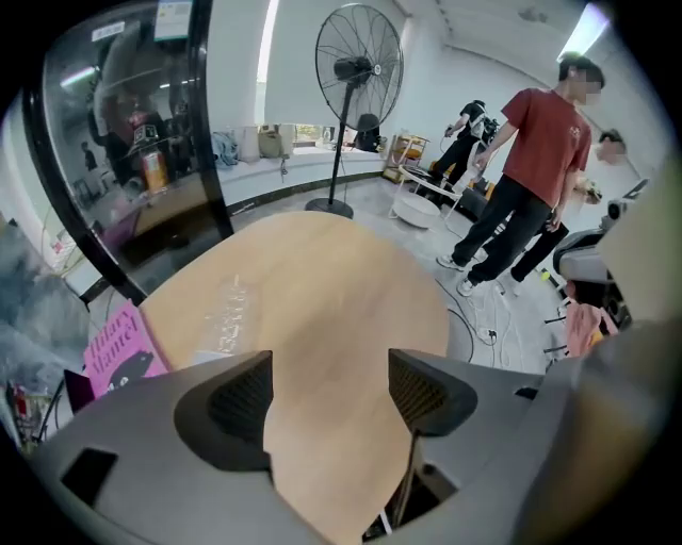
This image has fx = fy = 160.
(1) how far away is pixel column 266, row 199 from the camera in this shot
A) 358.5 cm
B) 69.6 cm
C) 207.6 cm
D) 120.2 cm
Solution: D
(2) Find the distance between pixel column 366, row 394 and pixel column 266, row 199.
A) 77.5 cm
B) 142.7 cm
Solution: B
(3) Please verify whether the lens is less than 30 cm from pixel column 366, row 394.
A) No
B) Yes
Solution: B
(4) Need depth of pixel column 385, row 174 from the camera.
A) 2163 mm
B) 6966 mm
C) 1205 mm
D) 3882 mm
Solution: A
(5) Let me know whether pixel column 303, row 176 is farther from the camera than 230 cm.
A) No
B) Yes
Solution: A
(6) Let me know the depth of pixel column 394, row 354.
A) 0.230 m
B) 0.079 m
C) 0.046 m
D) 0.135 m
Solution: B
